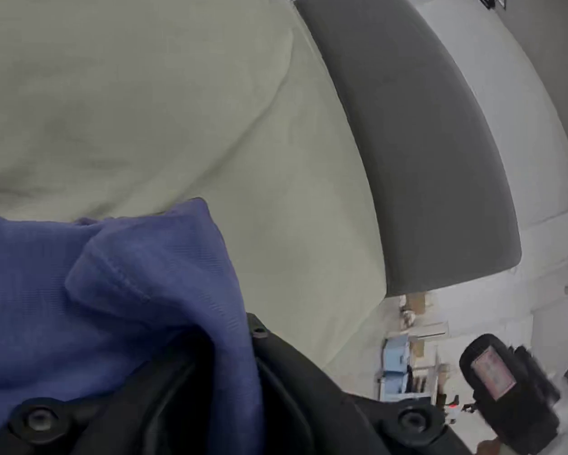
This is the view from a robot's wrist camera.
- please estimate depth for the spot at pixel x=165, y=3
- 221 millimetres
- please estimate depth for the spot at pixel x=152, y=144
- 183 millimetres
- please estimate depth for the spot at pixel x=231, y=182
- 268 millimetres
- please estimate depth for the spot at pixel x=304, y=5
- 1039 millimetres
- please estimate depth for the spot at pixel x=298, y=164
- 423 millimetres
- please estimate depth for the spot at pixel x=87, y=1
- 123 millimetres
